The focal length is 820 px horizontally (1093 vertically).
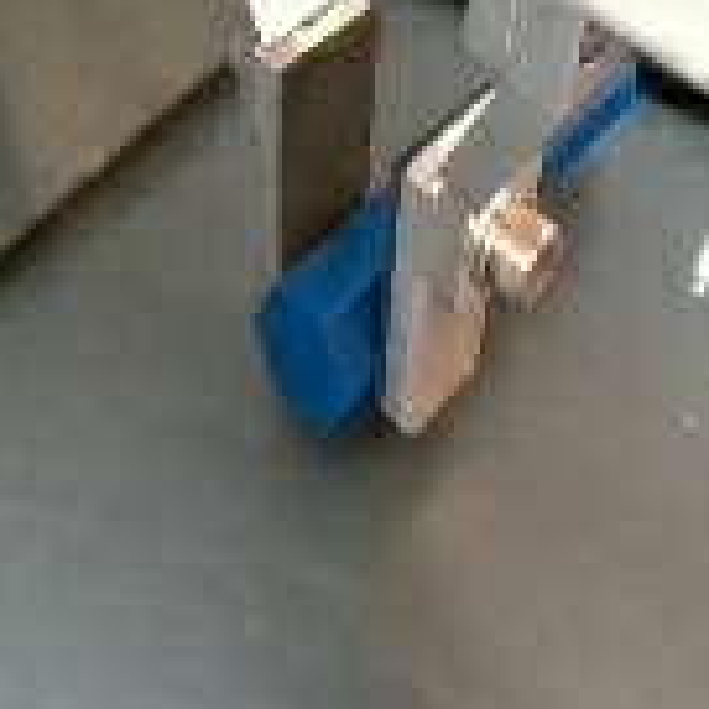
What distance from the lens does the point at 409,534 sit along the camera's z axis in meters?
0.142

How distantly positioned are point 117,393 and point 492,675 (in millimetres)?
82

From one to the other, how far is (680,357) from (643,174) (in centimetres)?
4.8

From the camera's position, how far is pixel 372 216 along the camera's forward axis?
6.29 inches

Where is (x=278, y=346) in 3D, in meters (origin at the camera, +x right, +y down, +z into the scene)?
(-0.014, -0.001, 0.154)

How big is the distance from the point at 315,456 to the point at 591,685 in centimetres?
5.7

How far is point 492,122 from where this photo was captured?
4.46 inches

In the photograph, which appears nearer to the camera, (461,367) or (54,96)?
(461,367)

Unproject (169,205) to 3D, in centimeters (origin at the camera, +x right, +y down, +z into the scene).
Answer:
(-4.3, -2.6, 19.2)

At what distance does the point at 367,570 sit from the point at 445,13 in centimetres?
14.9

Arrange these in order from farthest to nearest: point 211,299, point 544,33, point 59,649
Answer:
point 211,299
point 59,649
point 544,33

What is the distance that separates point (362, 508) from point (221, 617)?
3.0 centimetres

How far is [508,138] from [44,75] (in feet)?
0.372

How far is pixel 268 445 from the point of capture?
0.500 feet

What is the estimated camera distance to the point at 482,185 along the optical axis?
4.68 inches

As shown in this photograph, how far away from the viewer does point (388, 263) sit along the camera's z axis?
143 mm

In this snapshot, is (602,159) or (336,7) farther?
(602,159)

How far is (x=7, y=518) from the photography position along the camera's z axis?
14.0 cm

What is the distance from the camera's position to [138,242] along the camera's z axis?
0.184 metres

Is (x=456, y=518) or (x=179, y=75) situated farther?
(x=179, y=75)

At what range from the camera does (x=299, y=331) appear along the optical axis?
148 mm

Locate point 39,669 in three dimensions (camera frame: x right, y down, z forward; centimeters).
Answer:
(-5.0, 3.8, 12.4)

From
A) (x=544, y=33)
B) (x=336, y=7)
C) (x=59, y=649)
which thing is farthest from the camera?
(x=336, y=7)
